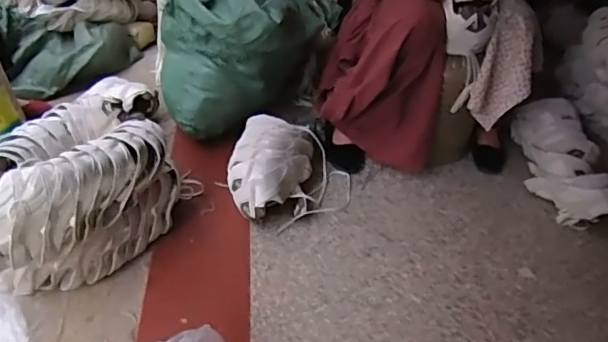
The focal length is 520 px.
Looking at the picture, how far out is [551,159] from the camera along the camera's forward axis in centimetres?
136.1

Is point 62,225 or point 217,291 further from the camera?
point 217,291

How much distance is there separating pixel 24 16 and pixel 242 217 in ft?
3.96

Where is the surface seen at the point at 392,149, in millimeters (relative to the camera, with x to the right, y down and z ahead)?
(231, -55, 1386)

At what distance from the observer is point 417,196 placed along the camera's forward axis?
1.38m

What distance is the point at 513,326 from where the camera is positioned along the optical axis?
106.0 cm

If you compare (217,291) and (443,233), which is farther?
(443,233)

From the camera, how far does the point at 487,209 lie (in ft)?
4.37

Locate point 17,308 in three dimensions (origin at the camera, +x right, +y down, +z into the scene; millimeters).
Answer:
(-554, 265, 995)

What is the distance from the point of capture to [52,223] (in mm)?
943

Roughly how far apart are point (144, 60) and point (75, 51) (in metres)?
0.23

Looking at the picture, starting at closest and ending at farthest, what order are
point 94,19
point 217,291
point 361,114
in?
point 217,291 → point 361,114 → point 94,19

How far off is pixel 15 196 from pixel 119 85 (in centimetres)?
62.0

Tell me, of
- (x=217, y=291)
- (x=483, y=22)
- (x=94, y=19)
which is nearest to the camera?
(x=217, y=291)

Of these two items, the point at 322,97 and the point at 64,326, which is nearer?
the point at 64,326

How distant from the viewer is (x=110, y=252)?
3.523 feet

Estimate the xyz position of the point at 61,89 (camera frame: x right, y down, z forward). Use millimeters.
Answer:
(-784, -262, 1677)

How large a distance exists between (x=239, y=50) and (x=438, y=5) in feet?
1.62

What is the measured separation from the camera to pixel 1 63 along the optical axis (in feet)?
4.44

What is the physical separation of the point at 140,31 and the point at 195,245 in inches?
44.09

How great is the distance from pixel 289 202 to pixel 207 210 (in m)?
0.20

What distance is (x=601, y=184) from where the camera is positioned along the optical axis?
1.25 metres

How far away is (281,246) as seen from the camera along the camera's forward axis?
1.18 m
